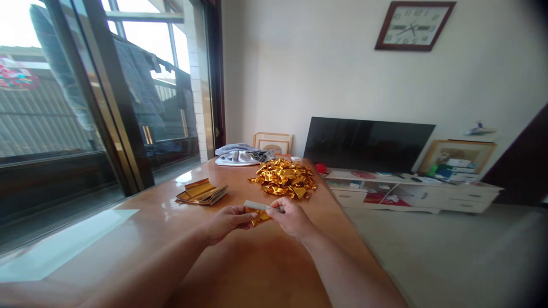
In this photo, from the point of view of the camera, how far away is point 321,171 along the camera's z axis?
1534mm

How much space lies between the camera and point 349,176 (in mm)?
1524

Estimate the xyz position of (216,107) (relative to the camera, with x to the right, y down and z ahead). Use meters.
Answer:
(-0.591, -0.675, 1.363)

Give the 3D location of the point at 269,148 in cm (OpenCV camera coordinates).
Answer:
(-8.2, -17.1, 177.8)

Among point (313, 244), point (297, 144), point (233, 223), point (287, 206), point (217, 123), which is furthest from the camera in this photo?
point (297, 144)

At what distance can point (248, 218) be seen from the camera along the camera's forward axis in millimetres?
329

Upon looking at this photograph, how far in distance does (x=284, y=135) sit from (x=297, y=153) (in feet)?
1.137

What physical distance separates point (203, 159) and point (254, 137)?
751mm

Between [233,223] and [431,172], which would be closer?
[233,223]

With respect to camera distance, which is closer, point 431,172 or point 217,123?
point 217,123

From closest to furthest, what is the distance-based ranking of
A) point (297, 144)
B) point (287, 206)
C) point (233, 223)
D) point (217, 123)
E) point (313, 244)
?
point (313, 244) → point (233, 223) → point (287, 206) → point (217, 123) → point (297, 144)

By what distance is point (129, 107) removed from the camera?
63.4 centimetres

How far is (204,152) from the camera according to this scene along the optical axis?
1.681 m

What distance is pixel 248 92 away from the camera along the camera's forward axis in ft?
4.942

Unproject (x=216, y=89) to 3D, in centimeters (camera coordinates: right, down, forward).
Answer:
(-55.7, -87.5, 130.6)

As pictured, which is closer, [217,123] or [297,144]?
[217,123]

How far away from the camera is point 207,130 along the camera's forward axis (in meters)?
1.523

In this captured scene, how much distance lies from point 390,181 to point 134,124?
2173mm

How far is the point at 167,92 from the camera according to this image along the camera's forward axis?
3.651 metres

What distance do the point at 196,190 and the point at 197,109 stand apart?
131.6cm

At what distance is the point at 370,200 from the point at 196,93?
2497 millimetres

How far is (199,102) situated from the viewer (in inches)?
53.92

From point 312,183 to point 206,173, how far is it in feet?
4.856
